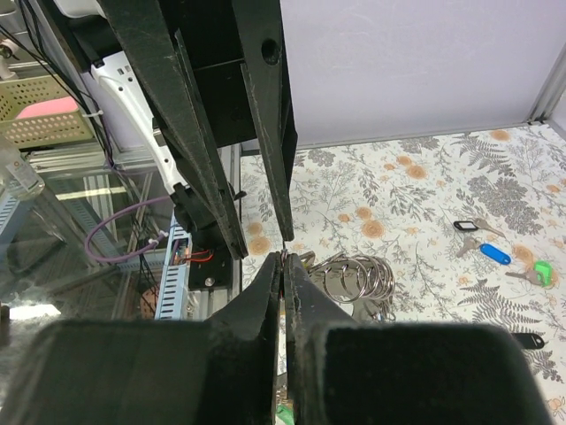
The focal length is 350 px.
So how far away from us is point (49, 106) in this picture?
Roughly 873 millimeters.
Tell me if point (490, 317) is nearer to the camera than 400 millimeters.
no
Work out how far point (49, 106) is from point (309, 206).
It comes to 729 millimeters.
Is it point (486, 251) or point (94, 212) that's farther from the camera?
Point (94, 212) is further.
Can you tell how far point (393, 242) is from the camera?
The camera is 591 millimeters from point (393, 242).
